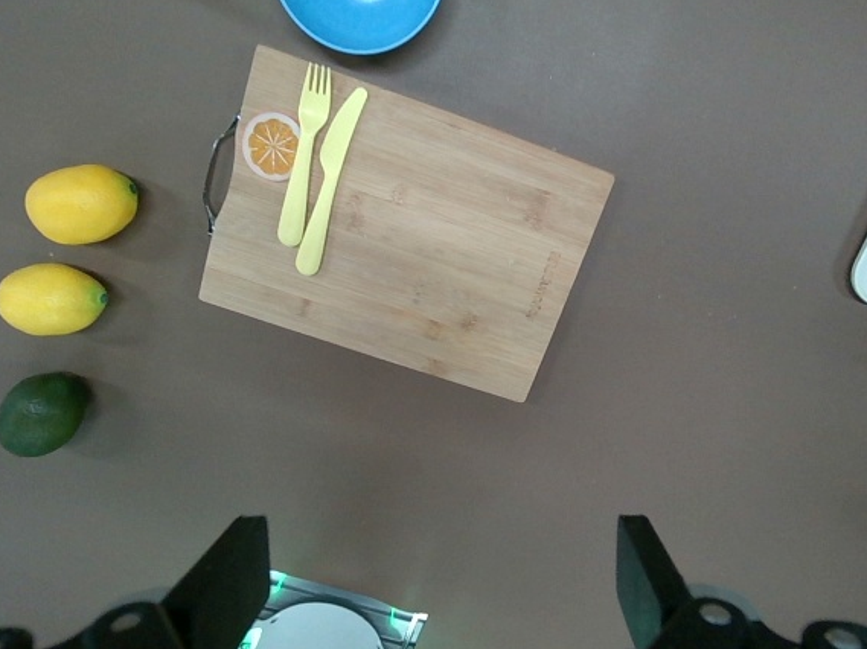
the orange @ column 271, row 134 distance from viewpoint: 0.508 m.
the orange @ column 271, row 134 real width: 0.045 m.
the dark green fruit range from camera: 0.536 m.
